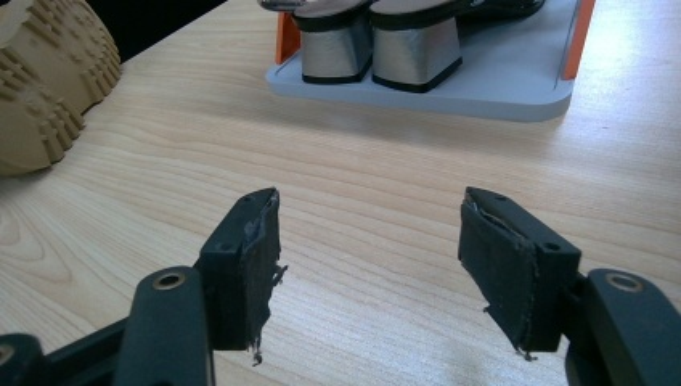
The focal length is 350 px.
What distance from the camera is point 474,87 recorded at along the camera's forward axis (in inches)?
9.25

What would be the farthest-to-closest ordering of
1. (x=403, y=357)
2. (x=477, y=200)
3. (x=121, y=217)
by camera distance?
(x=121, y=217) → (x=403, y=357) → (x=477, y=200)

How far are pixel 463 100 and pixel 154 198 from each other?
219 mm

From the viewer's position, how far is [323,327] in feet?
0.496

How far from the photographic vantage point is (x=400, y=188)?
0.198 metres

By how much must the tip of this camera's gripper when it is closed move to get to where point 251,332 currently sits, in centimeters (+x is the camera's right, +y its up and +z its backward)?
(-2.7, -2.3, 3.9)

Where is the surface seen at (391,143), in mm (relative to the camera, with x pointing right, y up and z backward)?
(34, 31, -228)

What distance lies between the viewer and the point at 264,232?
0.272ft

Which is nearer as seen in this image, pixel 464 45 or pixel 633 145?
pixel 633 145

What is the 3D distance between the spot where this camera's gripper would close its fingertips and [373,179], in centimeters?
9.8

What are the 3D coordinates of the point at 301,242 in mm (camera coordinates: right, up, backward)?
(-21, -27, -187)

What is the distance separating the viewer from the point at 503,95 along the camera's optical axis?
22.1cm

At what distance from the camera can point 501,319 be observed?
80 mm

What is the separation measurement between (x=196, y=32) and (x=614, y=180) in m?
0.513

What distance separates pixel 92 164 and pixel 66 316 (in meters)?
0.156

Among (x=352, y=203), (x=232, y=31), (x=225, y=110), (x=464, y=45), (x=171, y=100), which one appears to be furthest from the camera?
(x=232, y=31)

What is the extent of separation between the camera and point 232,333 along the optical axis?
72 mm

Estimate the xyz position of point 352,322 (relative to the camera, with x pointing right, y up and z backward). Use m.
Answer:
(0.006, -0.056, -0.150)

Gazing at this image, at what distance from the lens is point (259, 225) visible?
8.2cm

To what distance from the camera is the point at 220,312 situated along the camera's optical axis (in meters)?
0.071

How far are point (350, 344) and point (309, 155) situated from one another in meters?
0.132

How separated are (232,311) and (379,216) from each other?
0.125 meters

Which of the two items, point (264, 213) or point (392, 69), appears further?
point (392, 69)

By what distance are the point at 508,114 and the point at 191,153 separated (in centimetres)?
22.9

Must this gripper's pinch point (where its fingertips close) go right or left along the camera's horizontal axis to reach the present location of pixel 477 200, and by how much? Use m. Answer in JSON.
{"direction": "right", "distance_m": 0.028}

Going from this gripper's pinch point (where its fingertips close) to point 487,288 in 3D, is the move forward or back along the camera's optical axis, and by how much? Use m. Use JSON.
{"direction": "back", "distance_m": 0.026}

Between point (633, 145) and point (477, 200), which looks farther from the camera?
point (633, 145)
